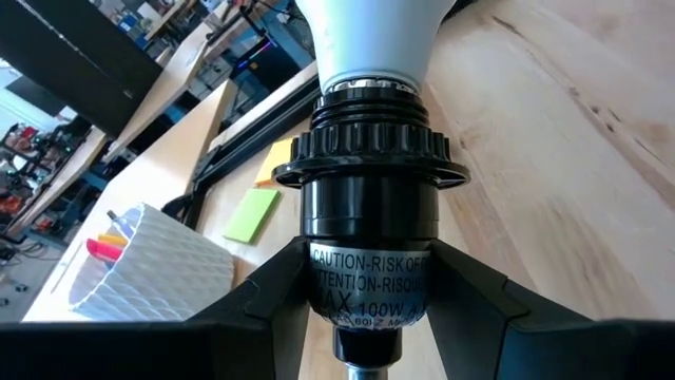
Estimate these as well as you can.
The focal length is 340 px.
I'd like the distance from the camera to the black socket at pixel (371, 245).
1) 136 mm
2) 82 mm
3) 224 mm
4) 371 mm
2

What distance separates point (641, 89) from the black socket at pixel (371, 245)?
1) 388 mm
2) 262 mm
2

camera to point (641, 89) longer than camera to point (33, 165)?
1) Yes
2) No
2

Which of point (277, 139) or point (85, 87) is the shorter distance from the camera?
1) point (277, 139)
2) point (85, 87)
1

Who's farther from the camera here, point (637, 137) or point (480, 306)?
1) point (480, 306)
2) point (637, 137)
2

